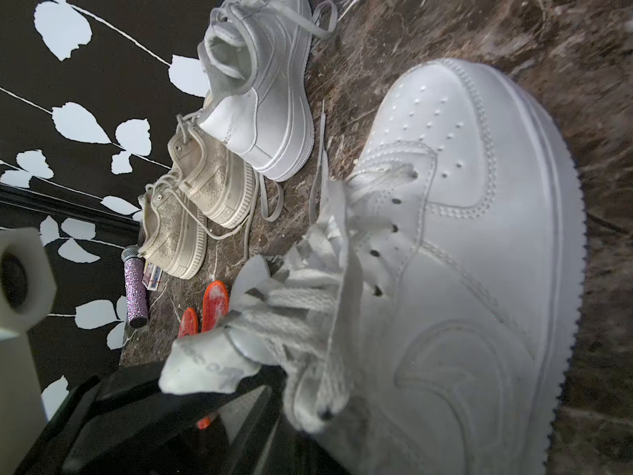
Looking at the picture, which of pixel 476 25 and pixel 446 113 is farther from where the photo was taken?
pixel 476 25

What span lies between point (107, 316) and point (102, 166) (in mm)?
375

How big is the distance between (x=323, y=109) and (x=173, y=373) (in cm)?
28.3

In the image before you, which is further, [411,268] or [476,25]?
[476,25]

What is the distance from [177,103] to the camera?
0.535m

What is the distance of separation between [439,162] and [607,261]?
0.299ft

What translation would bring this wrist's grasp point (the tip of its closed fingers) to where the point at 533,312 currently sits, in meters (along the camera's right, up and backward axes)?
(0.083, 0.028, -0.007)

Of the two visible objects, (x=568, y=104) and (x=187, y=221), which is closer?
(x=568, y=104)

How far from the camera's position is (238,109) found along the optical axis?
23.7 cm

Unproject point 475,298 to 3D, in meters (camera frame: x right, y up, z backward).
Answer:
(0.058, -0.021, -0.101)

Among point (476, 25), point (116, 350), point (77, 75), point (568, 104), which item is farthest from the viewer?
point (116, 350)

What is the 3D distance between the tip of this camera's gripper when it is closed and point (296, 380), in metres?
0.025

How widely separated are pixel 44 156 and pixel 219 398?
786 millimetres

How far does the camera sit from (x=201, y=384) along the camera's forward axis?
0.091 metres

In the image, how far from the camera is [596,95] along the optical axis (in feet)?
0.490

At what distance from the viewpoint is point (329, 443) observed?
0.067 m

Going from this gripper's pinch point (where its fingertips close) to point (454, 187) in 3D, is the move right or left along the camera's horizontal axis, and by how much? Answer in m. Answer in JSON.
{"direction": "right", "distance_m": 0.063}

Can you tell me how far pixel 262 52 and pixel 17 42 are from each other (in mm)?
462

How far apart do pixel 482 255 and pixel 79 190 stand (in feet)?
2.969

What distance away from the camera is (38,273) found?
0.324 ft

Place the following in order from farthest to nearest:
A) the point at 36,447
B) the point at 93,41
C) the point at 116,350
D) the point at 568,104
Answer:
the point at 116,350 → the point at 93,41 → the point at 568,104 → the point at 36,447

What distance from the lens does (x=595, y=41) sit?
15.5 cm

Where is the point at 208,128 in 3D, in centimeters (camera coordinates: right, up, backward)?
(-10.2, 9.5, -24.7)

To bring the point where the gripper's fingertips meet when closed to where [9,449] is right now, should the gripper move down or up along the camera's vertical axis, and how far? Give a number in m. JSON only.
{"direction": "down", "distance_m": 0.017}

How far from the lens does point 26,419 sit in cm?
9.6

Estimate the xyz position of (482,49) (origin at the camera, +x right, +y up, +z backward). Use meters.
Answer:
(0.115, 0.122, -0.196)

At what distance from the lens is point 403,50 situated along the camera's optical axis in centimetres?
24.4
